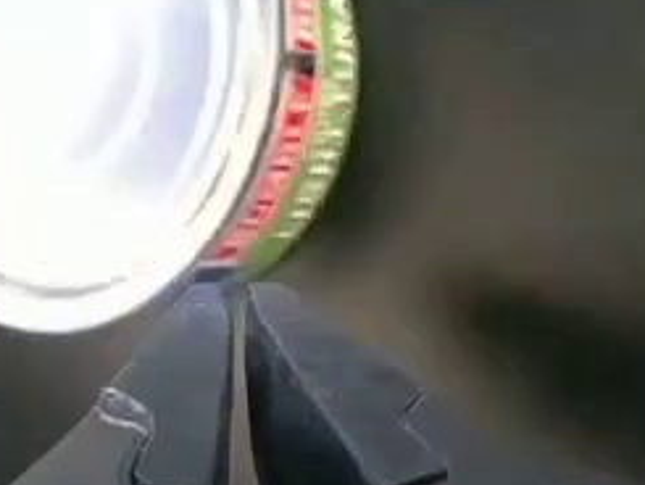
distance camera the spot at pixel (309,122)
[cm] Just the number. 12.9
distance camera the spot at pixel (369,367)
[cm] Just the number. 8.2
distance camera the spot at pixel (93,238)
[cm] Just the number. 12.8
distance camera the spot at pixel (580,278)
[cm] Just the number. 13.5
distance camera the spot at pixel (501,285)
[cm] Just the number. 13.9
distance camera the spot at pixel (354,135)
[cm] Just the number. 14.9
